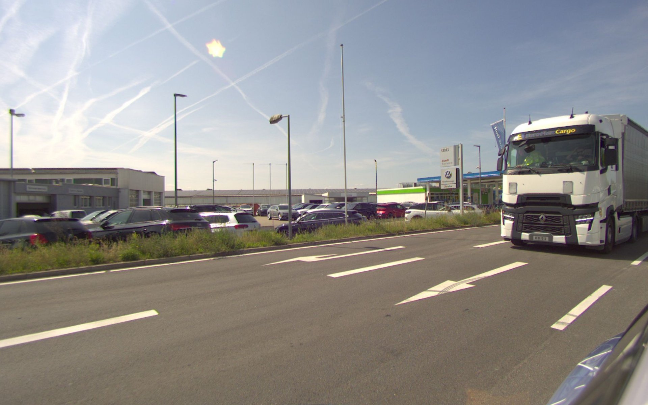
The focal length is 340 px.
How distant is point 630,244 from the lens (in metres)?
10.9

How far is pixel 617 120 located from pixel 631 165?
1704mm

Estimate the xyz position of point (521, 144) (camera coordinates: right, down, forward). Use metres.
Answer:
(5.87, -1.52, 9.74)

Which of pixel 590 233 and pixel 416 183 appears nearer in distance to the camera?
pixel 590 233

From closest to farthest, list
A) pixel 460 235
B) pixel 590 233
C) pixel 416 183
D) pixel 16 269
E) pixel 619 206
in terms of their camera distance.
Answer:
1. pixel 16 269
2. pixel 590 233
3. pixel 619 206
4. pixel 460 235
5. pixel 416 183

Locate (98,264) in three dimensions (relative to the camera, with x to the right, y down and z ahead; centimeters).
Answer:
(-470, 134, 713)

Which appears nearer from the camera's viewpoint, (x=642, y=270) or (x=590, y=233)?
(x=642, y=270)

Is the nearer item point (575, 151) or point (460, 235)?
point (575, 151)

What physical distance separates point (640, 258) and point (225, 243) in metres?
10.5

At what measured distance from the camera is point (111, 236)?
26.1 ft

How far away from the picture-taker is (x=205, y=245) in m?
8.82

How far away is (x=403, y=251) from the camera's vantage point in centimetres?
929

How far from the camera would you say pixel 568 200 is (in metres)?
8.90

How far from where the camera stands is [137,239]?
808 centimetres

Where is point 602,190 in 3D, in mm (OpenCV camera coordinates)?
(7288, -214, 8646)

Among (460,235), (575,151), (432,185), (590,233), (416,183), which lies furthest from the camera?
(416,183)

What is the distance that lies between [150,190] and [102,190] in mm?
12427

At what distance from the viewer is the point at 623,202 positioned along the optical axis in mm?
9990

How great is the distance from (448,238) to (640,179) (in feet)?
21.5

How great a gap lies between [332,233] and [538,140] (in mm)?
6975

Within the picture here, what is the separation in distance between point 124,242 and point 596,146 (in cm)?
1255

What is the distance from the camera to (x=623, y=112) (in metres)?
10.1

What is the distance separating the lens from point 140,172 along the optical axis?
52.3m
